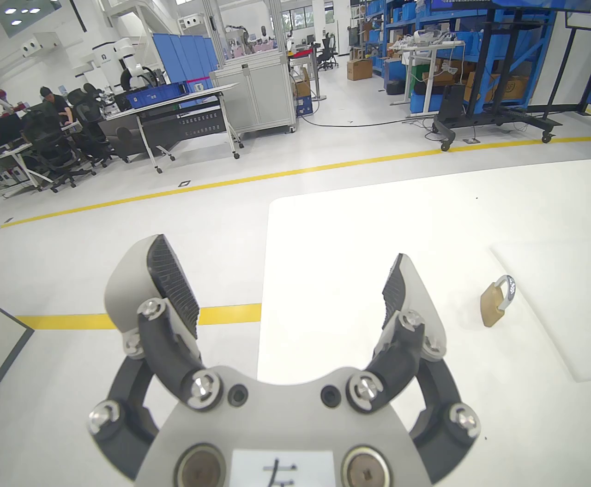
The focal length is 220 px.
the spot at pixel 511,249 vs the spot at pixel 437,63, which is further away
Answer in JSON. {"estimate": "spot at pixel 437,63"}
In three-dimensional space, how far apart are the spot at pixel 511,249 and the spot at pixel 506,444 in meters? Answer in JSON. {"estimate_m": 0.3}
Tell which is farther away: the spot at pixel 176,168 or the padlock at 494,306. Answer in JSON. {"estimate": "spot at pixel 176,168"}
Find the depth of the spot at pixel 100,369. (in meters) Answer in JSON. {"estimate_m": 1.0}
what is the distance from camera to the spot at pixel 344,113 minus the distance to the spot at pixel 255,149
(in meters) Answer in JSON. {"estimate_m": 0.5}
